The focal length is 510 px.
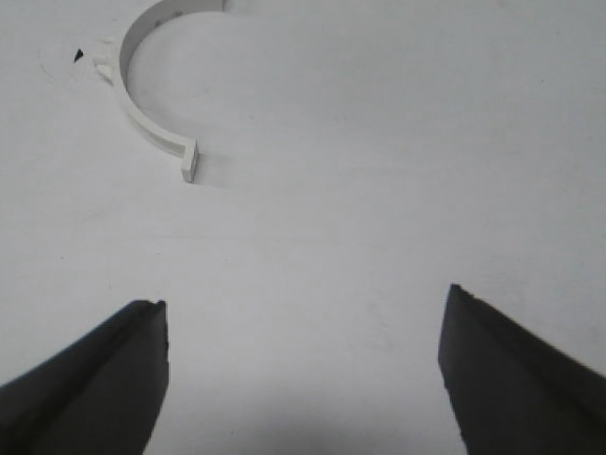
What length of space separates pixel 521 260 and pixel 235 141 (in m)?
0.197

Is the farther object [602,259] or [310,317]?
[602,259]

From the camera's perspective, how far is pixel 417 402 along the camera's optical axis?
294 millimetres

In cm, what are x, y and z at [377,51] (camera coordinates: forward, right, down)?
(36.1, 5.3, -12.4)

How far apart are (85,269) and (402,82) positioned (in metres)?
0.238

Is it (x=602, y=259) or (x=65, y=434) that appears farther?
(x=602, y=259)

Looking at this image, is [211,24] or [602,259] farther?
[211,24]

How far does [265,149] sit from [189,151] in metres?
0.051

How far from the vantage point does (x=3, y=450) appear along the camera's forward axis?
0.063 meters

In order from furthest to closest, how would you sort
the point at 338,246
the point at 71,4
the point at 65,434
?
the point at 71,4
the point at 338,246
the point at 65,434

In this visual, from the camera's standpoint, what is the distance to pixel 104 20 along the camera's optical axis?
34.6 cm

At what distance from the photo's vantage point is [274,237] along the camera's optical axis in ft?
1.029

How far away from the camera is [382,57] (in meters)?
0.360

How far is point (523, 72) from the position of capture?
368mm

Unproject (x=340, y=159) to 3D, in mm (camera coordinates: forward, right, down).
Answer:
(333, 24, -44)

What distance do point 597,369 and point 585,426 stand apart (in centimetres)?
28.4

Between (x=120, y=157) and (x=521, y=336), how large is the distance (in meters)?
0.278

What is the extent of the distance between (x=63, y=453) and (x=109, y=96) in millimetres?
294

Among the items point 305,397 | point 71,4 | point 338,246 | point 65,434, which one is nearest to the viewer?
point 65,434

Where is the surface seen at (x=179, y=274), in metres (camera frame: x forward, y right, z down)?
(0.302, -0.072, 0.027)

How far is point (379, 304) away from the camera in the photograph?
0.308 metres

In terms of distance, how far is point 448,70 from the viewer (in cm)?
36.2

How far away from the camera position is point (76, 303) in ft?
0.955
